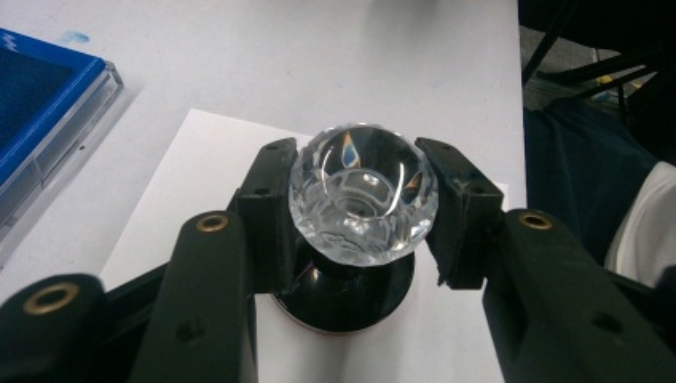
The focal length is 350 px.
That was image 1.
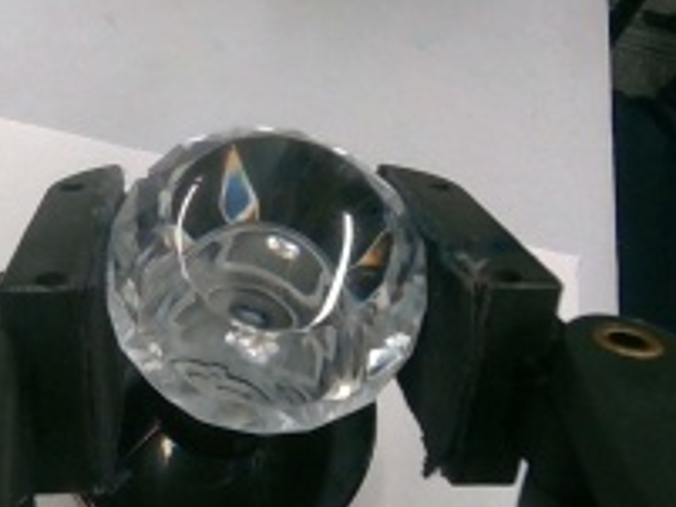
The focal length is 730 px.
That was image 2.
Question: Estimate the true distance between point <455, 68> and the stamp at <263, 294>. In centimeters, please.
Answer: 12.4 cm

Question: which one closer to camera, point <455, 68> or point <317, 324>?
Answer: point <317, 324>

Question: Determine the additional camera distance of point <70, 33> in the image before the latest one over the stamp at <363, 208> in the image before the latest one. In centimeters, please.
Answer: 8.3 cm

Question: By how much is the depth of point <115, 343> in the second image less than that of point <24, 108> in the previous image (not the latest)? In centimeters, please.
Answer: 4.5 cm

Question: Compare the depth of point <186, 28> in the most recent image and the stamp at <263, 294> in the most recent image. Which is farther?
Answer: point <186, 28> in the most recent image

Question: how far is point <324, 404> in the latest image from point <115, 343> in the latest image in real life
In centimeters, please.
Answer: 2.6 cm

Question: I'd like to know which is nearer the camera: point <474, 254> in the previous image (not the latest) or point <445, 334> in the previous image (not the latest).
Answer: point <474, 254> in the previous image (not the latest)

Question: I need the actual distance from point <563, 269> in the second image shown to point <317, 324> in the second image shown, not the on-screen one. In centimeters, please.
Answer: 9.9 cm

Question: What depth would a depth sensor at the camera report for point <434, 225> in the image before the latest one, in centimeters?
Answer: 9.3 cm

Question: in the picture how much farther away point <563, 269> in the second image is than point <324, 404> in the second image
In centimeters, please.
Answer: 8.7 cm

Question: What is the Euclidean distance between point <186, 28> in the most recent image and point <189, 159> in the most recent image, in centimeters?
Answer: 9.7 cm

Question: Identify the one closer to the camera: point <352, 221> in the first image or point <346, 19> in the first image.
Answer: point <352, 221> in the first image

